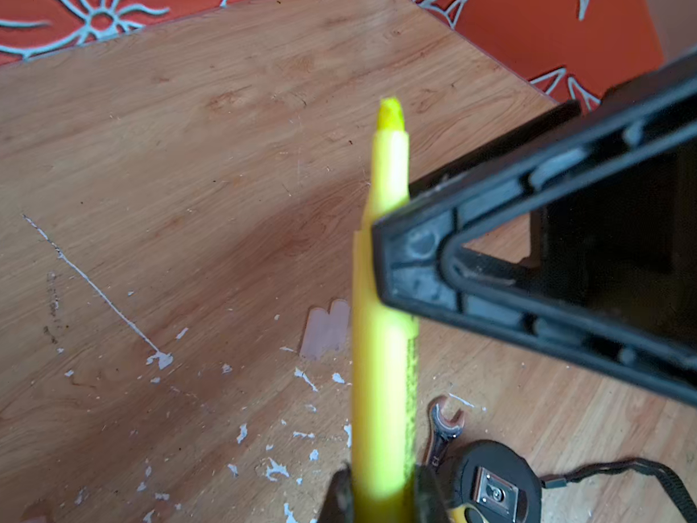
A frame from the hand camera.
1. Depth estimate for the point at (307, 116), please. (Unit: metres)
0.437 m
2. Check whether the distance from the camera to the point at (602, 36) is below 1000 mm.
Yes
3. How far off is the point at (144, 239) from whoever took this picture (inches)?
13.1 in
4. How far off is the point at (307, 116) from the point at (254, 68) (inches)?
3.8 in
